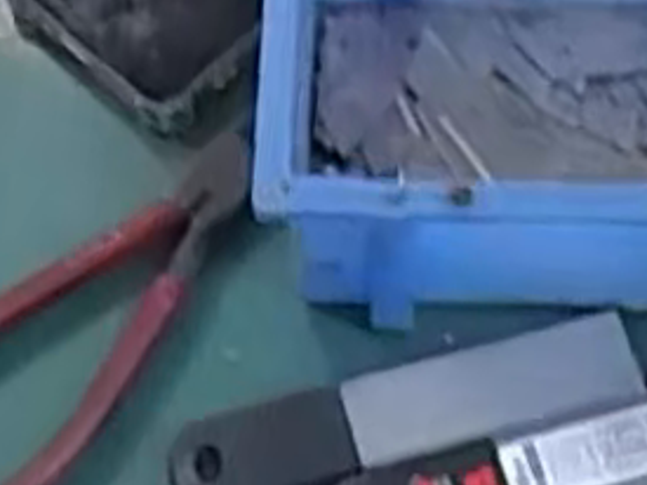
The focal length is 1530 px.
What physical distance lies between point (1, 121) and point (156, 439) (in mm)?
118

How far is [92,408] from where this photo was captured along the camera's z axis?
1.401 ft

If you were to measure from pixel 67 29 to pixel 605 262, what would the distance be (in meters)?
0.185

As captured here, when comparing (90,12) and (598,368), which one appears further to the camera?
(90,12)

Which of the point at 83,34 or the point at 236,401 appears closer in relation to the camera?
the point at 236,401

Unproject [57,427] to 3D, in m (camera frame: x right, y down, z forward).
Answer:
(-0.074, 0.052, 0.427)

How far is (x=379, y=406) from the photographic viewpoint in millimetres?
416

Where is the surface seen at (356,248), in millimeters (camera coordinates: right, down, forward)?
(9, 2, 395)

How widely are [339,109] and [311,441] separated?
4.26 inches

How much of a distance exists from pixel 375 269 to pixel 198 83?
3.70 inches

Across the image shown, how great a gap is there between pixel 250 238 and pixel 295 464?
0.244ft

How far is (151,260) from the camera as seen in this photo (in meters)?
0.442

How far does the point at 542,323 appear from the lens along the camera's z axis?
1.424 ft

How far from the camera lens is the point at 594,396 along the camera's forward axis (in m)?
0.413

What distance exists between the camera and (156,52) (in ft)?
1.542

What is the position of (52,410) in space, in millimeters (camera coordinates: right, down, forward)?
(-76, 47, 430)

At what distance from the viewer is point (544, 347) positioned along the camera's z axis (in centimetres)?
42.4

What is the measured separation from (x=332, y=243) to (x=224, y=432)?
2.49 inches

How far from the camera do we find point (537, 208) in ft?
1.221

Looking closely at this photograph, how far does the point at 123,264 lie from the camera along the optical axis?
44.3 cm

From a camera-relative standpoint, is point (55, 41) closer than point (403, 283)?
No
